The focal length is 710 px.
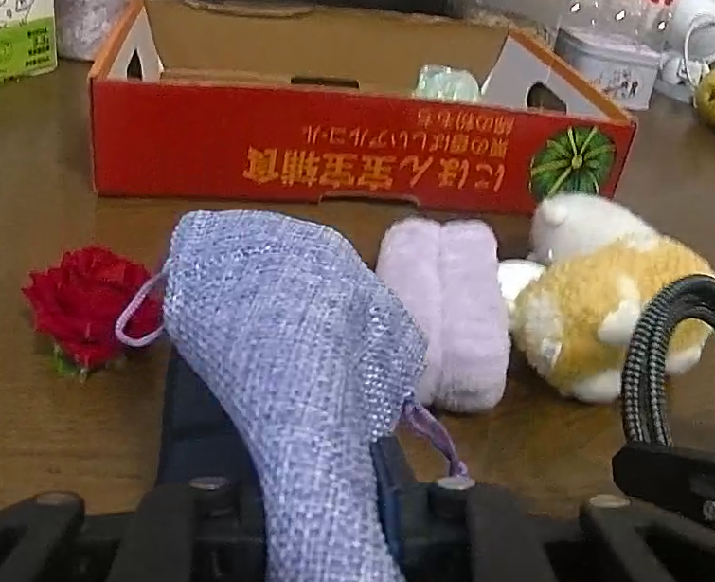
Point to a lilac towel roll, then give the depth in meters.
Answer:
[449,300], 0.277 meters

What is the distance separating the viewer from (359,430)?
0.420ft

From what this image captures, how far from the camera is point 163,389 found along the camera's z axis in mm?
266

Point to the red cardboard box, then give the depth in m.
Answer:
[339,159], 0.394 m

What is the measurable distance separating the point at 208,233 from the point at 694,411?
24.4 cm

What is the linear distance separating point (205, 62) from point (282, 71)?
0.07 metres

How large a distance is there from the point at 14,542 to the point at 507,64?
58.7 centimetres

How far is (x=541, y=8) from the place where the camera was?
0.64 meters

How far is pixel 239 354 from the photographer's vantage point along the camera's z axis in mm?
141

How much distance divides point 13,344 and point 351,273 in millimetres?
180

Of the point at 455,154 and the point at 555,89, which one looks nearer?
the point at 455,154

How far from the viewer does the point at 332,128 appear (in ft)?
1.25

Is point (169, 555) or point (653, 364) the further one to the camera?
point (653, 364)

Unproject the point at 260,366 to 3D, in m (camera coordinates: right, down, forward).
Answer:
(-0.019, 0.015, 0.136)

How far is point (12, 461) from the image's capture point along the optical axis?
227mm

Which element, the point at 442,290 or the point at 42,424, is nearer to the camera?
the point at 42,424

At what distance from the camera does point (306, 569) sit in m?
0.10

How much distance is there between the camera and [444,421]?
27.7 cm

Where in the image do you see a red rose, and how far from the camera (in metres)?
(84, 300), 0.263 metres

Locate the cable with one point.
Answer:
(641, 369)

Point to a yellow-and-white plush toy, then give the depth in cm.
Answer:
(586, 300), 27.5 cm

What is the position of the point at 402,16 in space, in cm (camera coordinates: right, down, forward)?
(4.0, -23.2, 56.8)

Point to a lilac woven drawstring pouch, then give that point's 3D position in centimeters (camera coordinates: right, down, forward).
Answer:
[291,331], at (-1.4, 0.8, 14.4)
